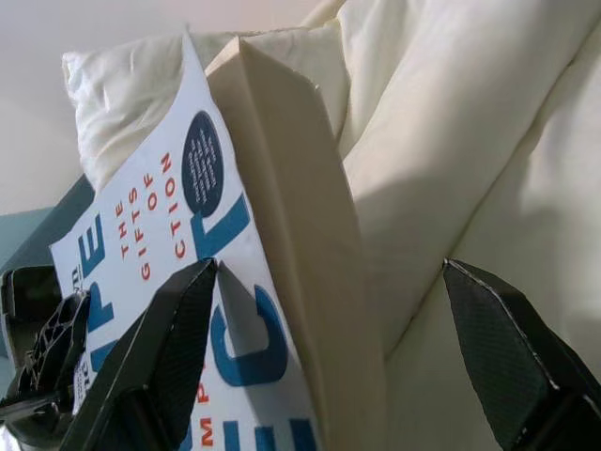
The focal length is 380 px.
Given the spot at x=200, y=208 and the spot at x=341, y=351, return the one closer to the camera. Tell me briefly. The closer one is the spot at x=341, y=351.
How far is the spot at x=184, y=182 located from the spot at x=518, y=132? Tell me briefly. About 0.17 meters, straight-line.
Estimate the distance between the camera and the spot at x=233, y=371. Tell me briefly. Roughly 0.11 meters.
